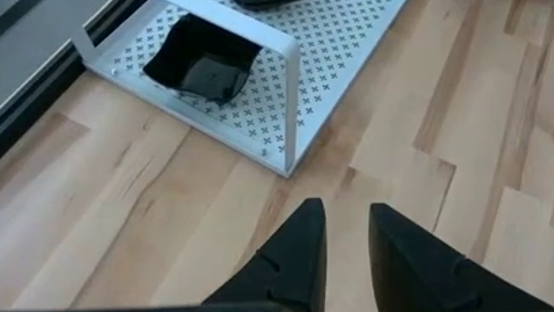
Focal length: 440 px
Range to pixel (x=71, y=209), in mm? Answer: about 372 millimeters
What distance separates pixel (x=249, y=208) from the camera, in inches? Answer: about 14.5 inches
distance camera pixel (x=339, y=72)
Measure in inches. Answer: about 16.8 inches
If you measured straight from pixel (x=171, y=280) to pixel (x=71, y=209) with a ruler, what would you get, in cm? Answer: about 10.5 centimeters
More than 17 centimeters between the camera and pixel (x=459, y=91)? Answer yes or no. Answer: yes
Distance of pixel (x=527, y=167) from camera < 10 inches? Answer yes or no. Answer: no
